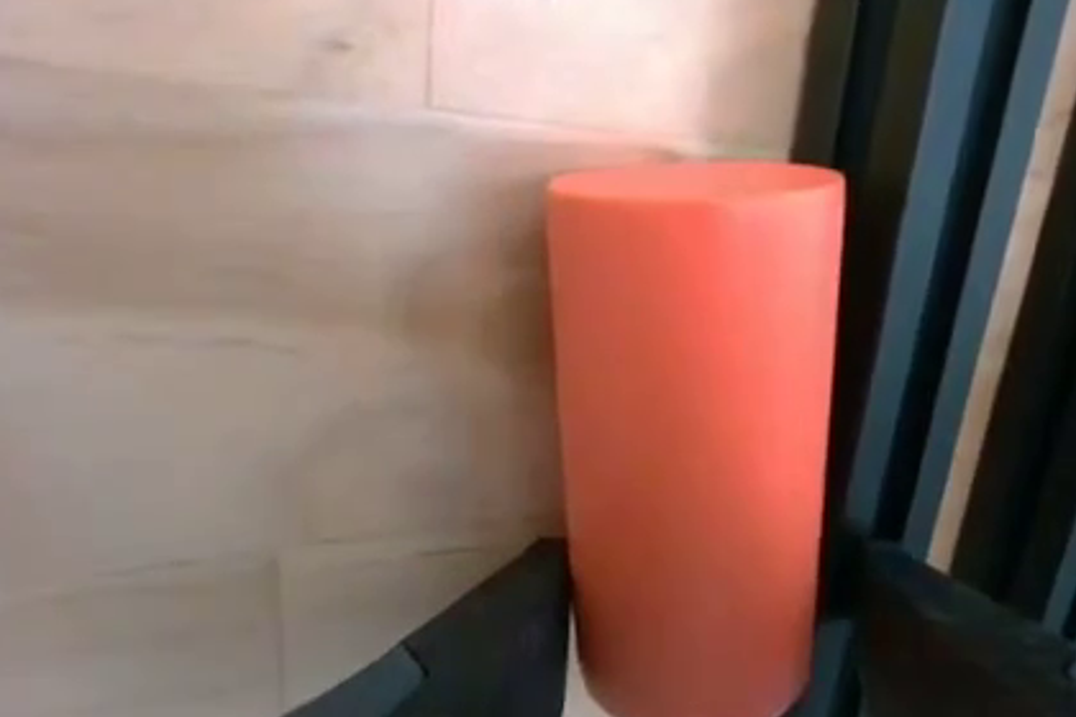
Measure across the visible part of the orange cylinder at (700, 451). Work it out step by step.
True size ~ 3.0 cm
Endpoints: (562, 451), (826, 451)
Apparent size = 826 - 562 = 264 px
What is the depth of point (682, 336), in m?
0.08
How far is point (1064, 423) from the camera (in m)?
0.14
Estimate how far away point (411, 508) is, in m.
0.10
